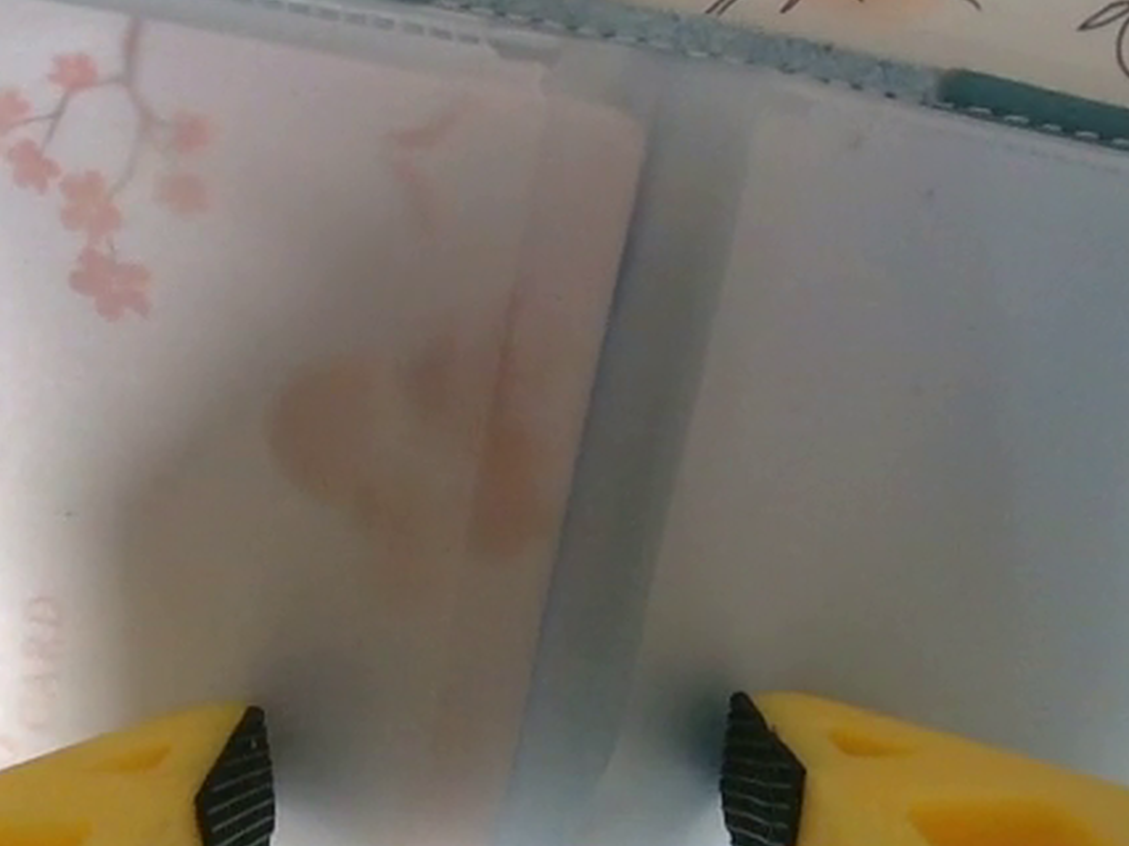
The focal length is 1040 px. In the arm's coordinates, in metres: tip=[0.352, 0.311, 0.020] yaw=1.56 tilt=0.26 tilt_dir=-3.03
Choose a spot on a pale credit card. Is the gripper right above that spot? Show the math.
Pale credit card: at (162, 352)
Where the gripper would land: (500, 714)
Offset right in the picture ≈ -0.029 m
Offset up in the picture ≈ 0.037 m
Picture right, in the arm's axes = (cos(yaw), sin(yaw)) = (cos(1.56), sin(1.56)) = (0.011, 1.000)
Picture up, in the arm's axes = (-sin(yaw), cos(yaw)) = (-1.000, 0.011)
Move = offset right · picture right + offset up · picture up = -0.029 · (0.011, 1.000) + 0.037 · (-1.000, 0.011) = (-0.037, -0.029) m
Target = tip + move = (0.352, 0.311) + (-0.037, -0.029) = (0.315, 0.282) m
Length of the move = √((-0.037)² + (-0.029)²) = 0.047 m
Lined up (within 0.02 m)? 0.047 ≥ 0.02, so no
